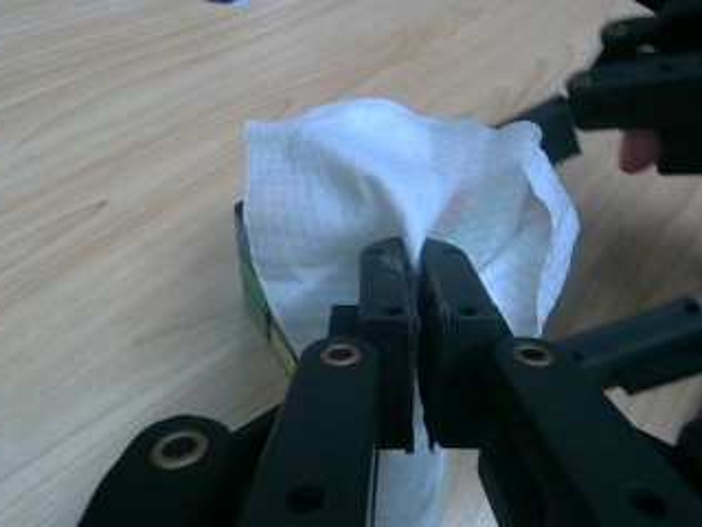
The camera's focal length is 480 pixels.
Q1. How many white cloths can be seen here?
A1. There is one white cloth.

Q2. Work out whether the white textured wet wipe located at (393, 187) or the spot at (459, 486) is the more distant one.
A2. the spot at (459, 486)

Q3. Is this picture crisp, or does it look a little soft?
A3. It looks a little soft, without much crisp detail.

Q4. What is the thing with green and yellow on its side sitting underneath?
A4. Under the white cloth

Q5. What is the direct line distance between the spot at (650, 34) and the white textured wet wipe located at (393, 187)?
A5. 11.1 cm

